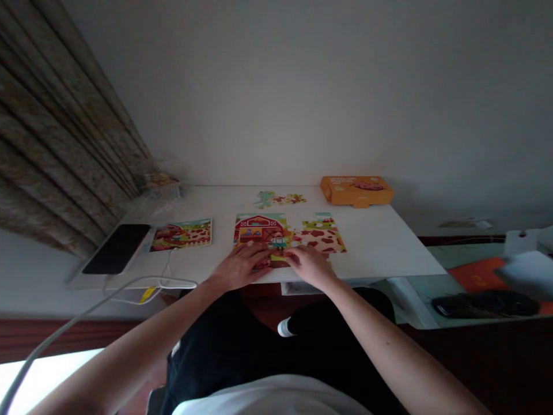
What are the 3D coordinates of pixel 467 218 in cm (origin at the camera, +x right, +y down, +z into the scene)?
(114.8, 9.1, 109.4)

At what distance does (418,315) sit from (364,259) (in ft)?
1.473

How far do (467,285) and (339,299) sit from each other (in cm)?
70.6

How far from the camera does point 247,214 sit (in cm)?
58.4

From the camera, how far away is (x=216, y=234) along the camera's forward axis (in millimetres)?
518

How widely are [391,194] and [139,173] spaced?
84.4 cm

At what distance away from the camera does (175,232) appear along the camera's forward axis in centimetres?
51.8

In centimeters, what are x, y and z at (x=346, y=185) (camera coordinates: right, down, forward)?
(25.2, -10.7, 64.9)

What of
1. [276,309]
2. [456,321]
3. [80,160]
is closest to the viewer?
[80,160]

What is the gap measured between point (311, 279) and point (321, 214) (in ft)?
0.969

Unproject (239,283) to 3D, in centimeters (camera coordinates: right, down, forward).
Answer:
(-7.9, 21.8, 38.3)

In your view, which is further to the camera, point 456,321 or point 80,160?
point 456,321

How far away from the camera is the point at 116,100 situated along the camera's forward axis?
0.416 meters

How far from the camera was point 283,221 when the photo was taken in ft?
1.870

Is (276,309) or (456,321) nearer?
(456,321)

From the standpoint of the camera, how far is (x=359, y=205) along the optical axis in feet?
2.081

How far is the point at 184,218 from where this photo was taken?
0.556 metres

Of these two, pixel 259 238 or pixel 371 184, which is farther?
pixel 371 184

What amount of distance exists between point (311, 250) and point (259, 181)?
1.314 feet

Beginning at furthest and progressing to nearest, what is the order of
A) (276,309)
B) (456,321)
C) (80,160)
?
(276,309) > (456,321) > (80,160)

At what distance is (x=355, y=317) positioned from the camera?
1.040ft

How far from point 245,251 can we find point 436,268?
50.4cm

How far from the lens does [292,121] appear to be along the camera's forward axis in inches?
26.57
